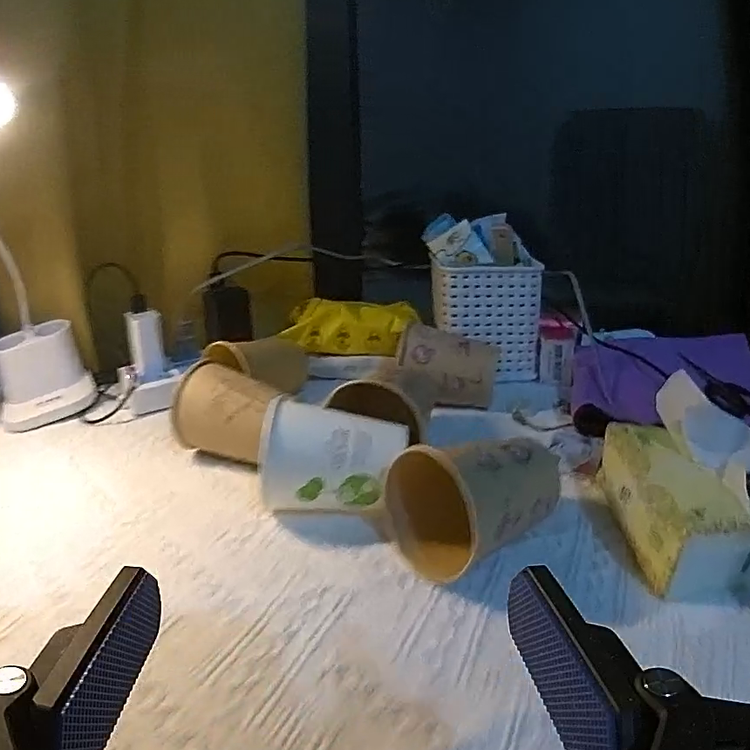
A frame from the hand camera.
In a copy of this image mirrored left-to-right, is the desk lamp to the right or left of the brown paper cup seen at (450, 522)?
Right
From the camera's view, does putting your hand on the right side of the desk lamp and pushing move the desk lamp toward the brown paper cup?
No
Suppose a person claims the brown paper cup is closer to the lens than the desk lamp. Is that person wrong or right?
Right
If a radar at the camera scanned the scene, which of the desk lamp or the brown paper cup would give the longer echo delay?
The desk lamp
